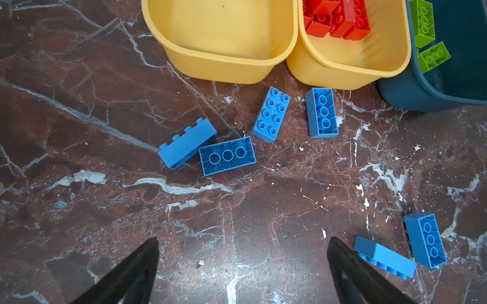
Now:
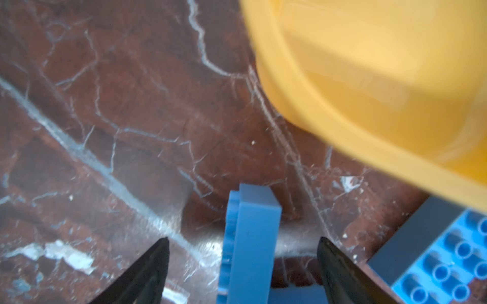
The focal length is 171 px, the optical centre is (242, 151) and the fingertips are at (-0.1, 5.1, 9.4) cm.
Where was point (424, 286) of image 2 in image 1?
[263, 121]
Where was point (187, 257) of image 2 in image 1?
[159, 156]
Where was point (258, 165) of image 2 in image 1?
[184, 102]
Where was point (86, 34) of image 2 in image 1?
[83, 64]
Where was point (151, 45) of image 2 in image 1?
[117, 62]
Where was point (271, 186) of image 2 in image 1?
[193, 109]
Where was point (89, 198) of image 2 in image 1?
[97, 141]
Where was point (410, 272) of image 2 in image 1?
[258, 119]
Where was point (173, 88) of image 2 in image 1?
[133, 78]
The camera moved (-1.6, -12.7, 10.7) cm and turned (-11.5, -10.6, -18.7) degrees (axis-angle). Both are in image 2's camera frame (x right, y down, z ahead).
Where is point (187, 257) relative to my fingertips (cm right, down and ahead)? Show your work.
In image 1: (159, 156)
Lens distortion: small
Without the rotation = (159, 156) rotated by (11.5, 10.6, 18.7) degrees = (201, 102)
Disparity in y = 102 − 257 = -155 px
Pixels from centre = 102 − 151 = -49 px
Depth = (focal length × move down − pixels from centre × move ahead) ÷ disparity = (171 × (-12.7) − (-49) × 10.7) ÷ (-155) = (-2171.7 − (-524.3)) ÷ (-155) = -1647.4 ÷ (-155) = 10.6 cm
Right of the camera ≈ -3.4 cm
Down from the camera ≈ 6.2 cm
From the fingertips = (right, down, depth) − fingertips = (-3.4, 6.2, 10.6) − (-0.1, 5.1, 9.4) = (-3.3, 1.1, 1.2) cm
Between the fingers? maybe
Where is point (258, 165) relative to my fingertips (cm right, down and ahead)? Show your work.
In image 1: (184, 102)
Lens distortion: small
Without the rotation = (184, 102) rotated by (11.5, 10.6, 18.7) degrees = (239, 53)
Disparity in y = 53 − 165 = -112 px
Pixels from centre = 53 − 151 = -98 px
Depth = (focal length × move down − pixels from centre × move ahead) ÷ disparity = (171 × (-12.7) − (-98) × 10.7) ÷ (-112) = (-2171.7 − (-1048.6)) ÷ (-112) = -1123.1 ÷ (-112) = 10.0 cm
Right of the camera = (x − centre x) × depth ÷ focal length = (258 − 242) × 10.0 ÷ 171 = 0.9 cm
Down from the camera = (y − centre y) × depth ÷ focal length = (165 − 151) × 10.0 ÷ 171 = 0.8 cm
From the fingertips = (right, down, depth) − fingertips = (0.9, 0.8, 10.0) − (-0.1, 5.1, 9.4) = (1.0, -4.3, 0.6) cm
Between the fingers? no
